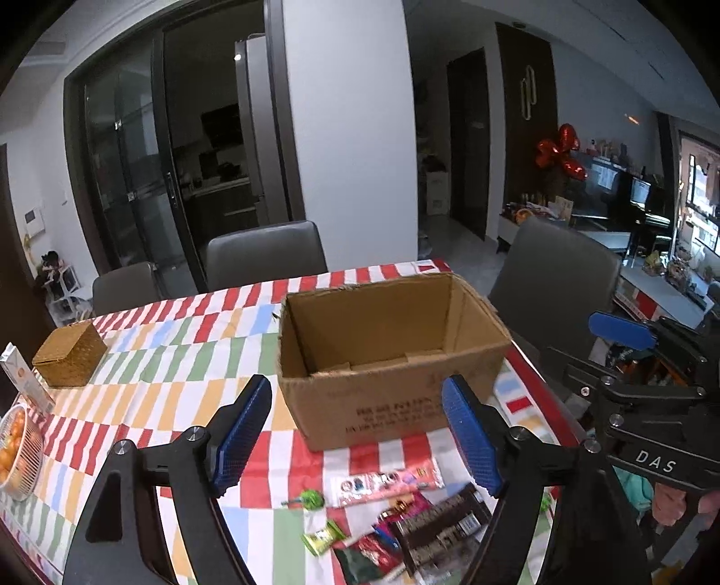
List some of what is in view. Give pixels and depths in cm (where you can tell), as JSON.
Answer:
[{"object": "dark wrapped bar", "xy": [441, 527], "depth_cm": 19.0}, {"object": "green-wrapped sweet", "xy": [324, 535], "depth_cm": 21.3}, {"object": "pink packet", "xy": [386, 482], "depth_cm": 26.6}, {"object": "carton", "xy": [22, 378]}, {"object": "striped tablecloth", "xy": [179, 360], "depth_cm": 47.0}]

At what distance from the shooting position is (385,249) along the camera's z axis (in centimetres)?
152.0

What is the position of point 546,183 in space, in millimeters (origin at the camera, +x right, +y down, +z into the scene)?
(1804, -1170, 1992)

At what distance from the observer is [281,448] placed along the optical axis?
321 mm

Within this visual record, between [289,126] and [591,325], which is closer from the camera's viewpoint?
[591,325]

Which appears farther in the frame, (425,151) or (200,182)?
(425,151)

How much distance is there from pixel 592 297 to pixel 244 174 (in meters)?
3.591

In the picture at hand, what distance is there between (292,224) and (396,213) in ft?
2.558

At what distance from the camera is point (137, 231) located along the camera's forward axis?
1.320 m

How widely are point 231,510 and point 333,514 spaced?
0.126 meters

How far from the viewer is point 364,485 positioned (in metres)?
0.266

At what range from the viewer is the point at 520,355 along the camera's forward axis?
1.347ft

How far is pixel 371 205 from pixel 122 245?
1.666 meters

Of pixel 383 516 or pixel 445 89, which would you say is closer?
pixel 383 516

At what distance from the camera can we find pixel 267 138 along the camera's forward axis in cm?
121.7

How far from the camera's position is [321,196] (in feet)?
4.298

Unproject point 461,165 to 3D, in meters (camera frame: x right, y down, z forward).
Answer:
(1.289, -1.733, 2.920)

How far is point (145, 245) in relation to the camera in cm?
137.7
